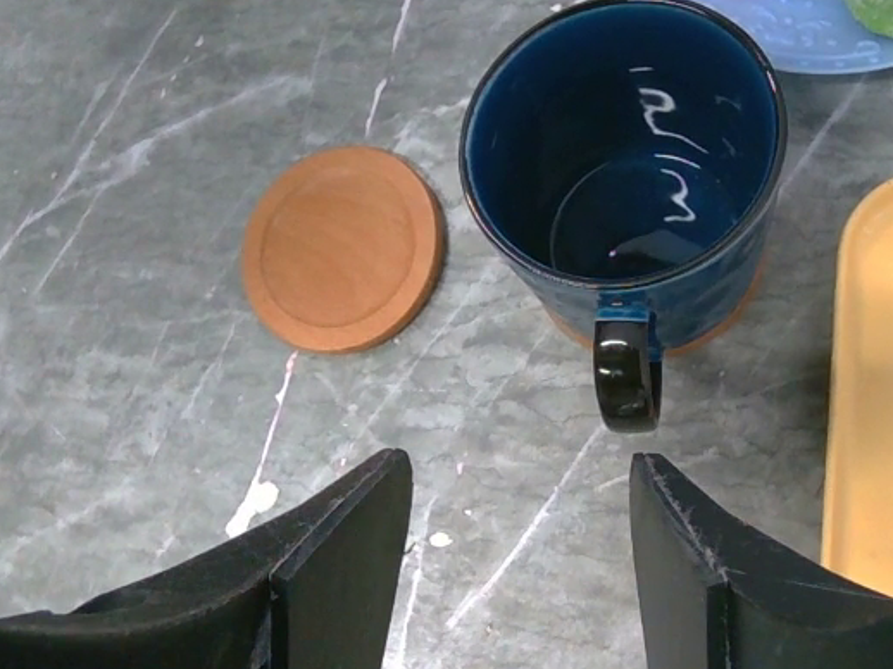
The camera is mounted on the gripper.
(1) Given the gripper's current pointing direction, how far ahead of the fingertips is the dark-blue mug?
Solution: 153 mm
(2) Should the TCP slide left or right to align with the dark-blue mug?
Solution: right
